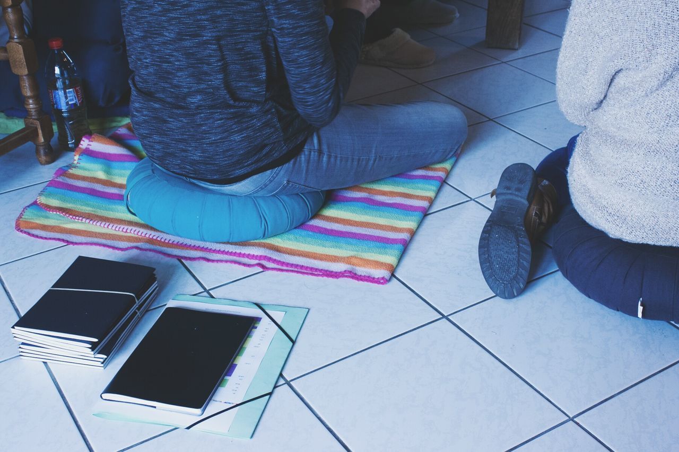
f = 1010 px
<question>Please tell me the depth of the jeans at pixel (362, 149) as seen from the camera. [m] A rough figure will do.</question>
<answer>1.99 m</answer>
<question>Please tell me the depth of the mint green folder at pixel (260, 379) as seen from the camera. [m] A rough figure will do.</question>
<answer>1.64 m</answer>
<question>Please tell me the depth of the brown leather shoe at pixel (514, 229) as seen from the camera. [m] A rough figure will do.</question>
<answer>1.81 m</answer>
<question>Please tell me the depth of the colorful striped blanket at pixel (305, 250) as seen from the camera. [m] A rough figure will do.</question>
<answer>1.91 m</answer>
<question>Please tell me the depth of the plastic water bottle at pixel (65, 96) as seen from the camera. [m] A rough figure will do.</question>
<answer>2.19 m</answer>
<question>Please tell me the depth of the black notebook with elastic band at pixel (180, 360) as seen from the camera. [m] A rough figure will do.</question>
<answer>1.66 m</answer>
